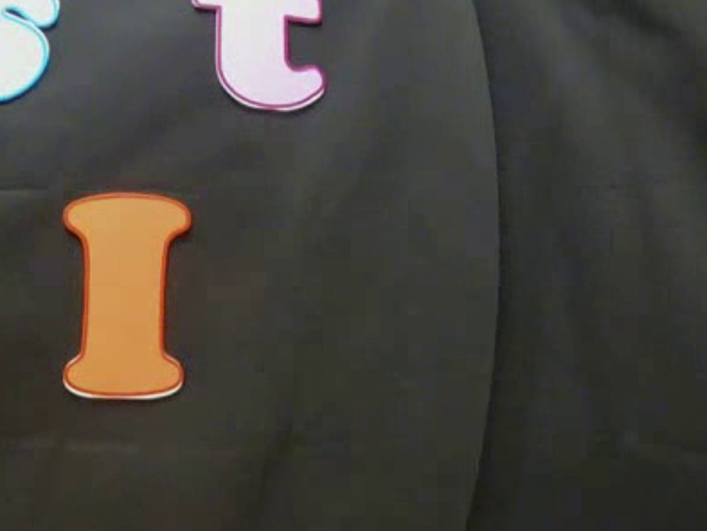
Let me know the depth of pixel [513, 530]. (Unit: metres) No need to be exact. 0.74 metres
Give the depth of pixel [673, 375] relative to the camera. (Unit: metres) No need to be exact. 0.60 metres
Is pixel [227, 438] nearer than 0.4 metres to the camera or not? no
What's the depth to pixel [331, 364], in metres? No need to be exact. 0.78 metres
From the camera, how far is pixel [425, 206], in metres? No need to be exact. 0.83 metres
